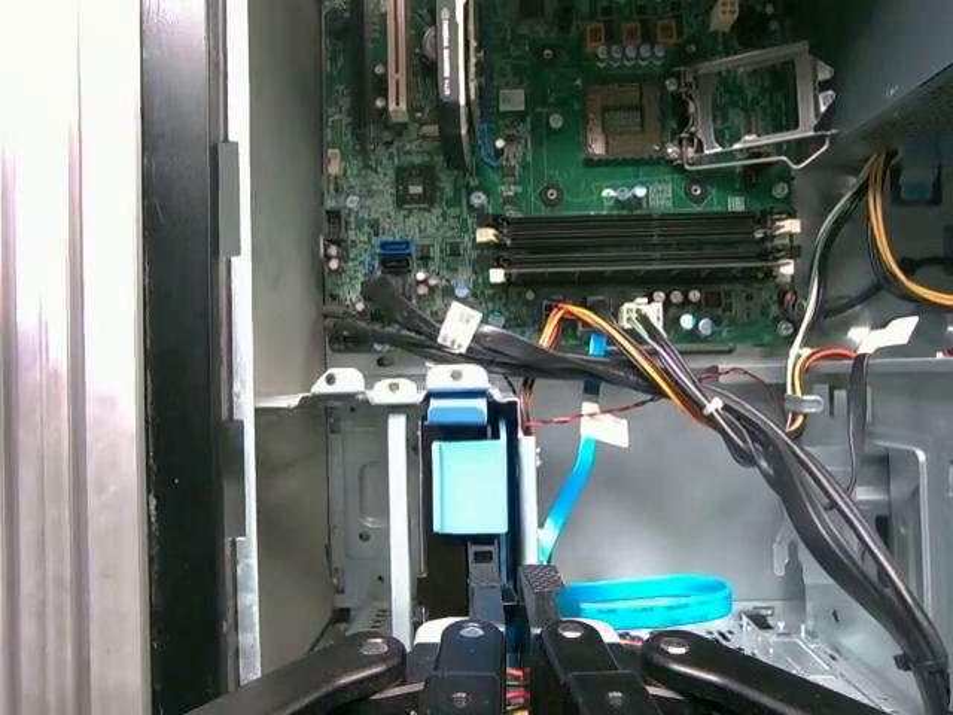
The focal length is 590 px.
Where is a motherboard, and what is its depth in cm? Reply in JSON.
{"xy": [533, 155], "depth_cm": 30.9}
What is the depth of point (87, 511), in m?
0.333
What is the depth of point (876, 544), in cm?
20.6
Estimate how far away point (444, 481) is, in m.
0.167
